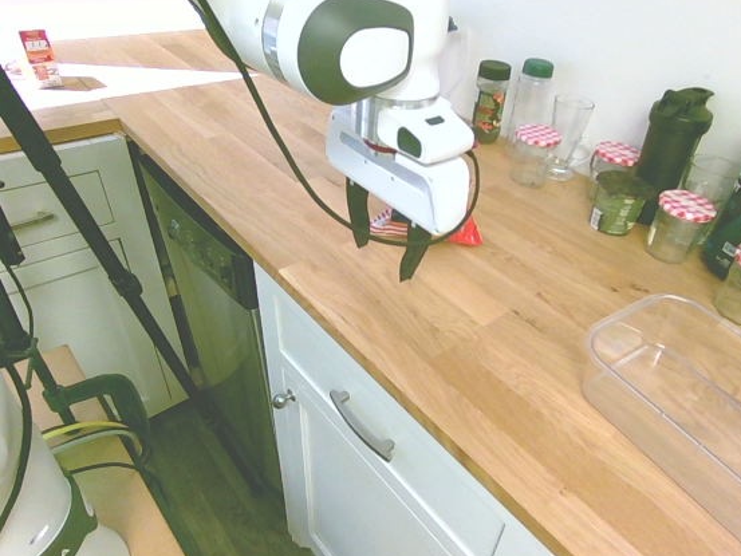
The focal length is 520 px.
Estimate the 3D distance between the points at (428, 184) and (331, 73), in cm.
15.3
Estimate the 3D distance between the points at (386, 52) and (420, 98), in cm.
8.1
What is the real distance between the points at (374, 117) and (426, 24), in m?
0.10
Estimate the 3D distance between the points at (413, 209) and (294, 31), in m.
0.21
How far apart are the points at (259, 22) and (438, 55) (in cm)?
16.2
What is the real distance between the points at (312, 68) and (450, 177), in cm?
16.8
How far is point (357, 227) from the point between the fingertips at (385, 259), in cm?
5.3
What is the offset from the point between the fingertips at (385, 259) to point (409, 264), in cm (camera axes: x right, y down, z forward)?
3.2, 0.8, -5.0
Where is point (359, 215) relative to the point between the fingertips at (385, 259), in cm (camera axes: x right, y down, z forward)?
-3.0, -5.4, -1.4
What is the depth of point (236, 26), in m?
0.44
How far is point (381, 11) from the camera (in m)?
0.41
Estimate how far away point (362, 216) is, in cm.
64.7
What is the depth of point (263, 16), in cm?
41.4
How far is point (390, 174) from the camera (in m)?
0.56
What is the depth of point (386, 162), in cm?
55.9
